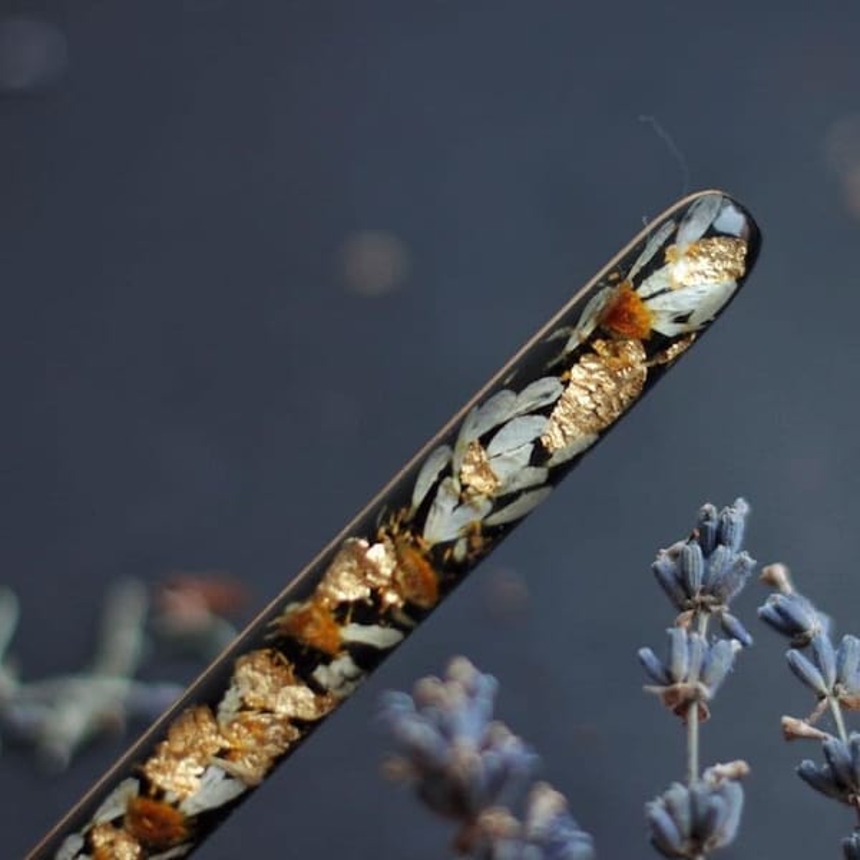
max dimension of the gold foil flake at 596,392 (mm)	13
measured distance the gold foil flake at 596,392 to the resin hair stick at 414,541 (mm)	22
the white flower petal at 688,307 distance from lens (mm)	210
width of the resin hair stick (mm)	11
